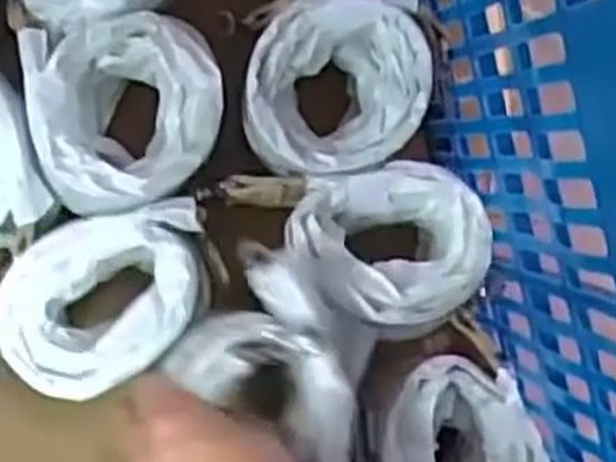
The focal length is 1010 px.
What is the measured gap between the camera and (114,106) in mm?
579

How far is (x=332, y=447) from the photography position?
49.4 centimetres

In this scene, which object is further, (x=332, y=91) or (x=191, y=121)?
(x=332, y=91)

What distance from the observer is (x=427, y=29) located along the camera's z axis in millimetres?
533

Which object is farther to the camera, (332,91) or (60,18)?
(332,91)

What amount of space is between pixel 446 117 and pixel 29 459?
0.373 m

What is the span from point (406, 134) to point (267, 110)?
73 millimetres

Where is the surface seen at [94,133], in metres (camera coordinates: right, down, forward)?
(-0.118, -0.054, 0.555)

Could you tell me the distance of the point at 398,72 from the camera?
1.710ft

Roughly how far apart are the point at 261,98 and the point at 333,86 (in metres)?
0.082

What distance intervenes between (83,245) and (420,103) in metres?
0.188

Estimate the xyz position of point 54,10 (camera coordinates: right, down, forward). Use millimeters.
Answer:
(-128, -111, 505)

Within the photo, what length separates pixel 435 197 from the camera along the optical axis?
543mm

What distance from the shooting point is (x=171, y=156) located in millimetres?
506

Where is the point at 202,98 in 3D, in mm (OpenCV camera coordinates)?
(-54, -68, 517)

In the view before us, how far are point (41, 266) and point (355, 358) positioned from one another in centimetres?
17.6

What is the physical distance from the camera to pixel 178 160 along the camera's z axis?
0.504 metres

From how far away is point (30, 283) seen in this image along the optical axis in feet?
1.667

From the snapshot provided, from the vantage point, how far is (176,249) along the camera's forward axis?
0.510 meters

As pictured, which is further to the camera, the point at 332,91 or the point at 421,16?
the point at 332,91

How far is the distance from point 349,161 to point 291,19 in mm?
81
